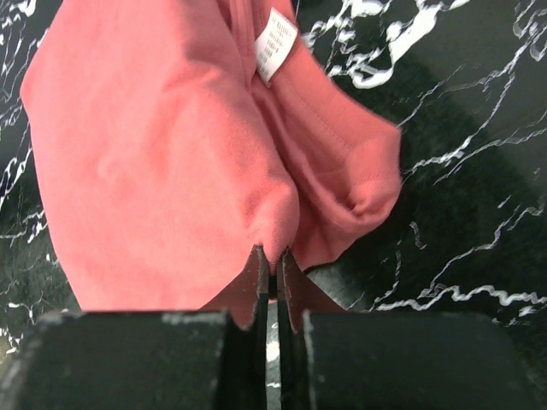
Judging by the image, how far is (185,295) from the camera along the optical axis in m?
0.18

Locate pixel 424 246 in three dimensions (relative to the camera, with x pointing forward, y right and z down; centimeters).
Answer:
(15.9, 7.0, 1.8)

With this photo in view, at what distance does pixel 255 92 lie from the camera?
187mm

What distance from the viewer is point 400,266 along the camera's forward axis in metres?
0.16

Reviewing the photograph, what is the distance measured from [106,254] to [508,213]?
222mm

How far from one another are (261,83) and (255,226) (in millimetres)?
95

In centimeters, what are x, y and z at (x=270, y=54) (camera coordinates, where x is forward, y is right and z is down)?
(19.1, -0.4, -8.9)

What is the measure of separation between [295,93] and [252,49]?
3.8cm

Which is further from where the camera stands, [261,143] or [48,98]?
[48,98]

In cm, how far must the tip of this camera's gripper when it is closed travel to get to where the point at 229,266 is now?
2.8

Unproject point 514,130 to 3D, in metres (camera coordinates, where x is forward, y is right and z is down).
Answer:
(0.145, 0.104, -0.034)

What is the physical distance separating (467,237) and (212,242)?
12.1cm

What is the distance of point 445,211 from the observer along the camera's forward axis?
0.511 feet

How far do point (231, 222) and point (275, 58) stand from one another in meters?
0.10

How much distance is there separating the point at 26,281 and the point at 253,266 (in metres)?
0.30

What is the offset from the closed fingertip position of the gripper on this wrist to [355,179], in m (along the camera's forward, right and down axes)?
(0.012, 0.040, -0.033)

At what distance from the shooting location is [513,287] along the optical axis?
0.467ft

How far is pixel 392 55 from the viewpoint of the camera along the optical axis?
0.557 feet

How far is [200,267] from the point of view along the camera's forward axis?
6.92 inches

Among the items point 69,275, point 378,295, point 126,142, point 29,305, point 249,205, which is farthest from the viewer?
point 29,305

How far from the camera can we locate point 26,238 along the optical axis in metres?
0.31

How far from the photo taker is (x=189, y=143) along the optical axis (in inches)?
6.43

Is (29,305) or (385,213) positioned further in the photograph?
(29,305)

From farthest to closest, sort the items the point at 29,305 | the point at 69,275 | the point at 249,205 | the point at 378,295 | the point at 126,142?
the point at 29,305
the point at 69,275
the point at 126,142
the point at 378,295
the point at 249,205

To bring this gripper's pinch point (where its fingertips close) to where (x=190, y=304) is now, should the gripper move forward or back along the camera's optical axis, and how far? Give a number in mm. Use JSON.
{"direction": "forward", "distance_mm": 32}

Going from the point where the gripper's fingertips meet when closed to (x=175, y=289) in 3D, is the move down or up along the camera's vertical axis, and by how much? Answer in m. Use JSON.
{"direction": "down", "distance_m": 0.026}

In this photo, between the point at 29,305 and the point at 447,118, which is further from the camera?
the point at 29,305
